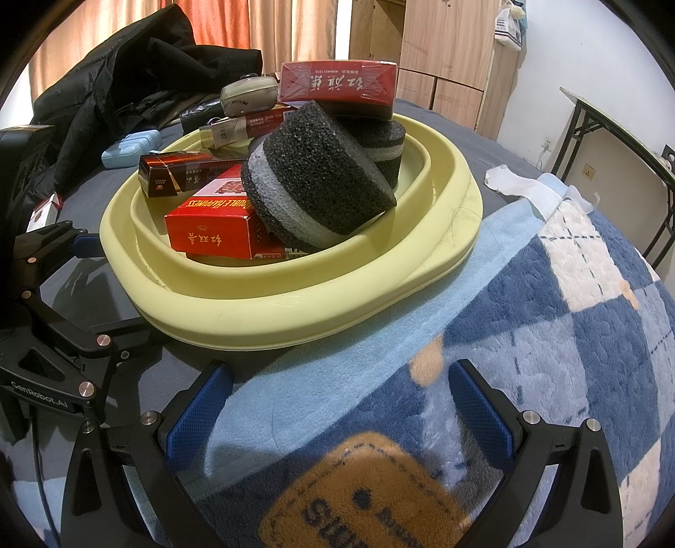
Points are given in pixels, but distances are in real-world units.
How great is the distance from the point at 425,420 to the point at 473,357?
35 millimetres

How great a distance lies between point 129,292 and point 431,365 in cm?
13.4

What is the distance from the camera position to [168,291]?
8.4 cm

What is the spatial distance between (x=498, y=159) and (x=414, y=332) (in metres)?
0.277

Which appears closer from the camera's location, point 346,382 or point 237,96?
point 346,382

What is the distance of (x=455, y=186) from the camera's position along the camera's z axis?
0.389ft

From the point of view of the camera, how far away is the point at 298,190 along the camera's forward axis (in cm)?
9.5

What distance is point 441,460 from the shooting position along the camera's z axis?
7.3 cm

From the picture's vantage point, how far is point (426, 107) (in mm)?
1364

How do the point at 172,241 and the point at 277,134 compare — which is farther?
the point at 172,241

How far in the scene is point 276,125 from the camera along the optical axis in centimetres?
19.3

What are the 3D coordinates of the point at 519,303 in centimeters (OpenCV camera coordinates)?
(9.6, 0.6, 11.4)

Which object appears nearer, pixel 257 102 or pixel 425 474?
pixel 425 474

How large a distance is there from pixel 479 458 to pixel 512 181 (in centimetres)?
25.1

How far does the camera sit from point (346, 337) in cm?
10.5

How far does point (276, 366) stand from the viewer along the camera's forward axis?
9.9 cm

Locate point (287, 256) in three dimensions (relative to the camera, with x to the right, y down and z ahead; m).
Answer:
(-0.025, -0.018, 0.124)
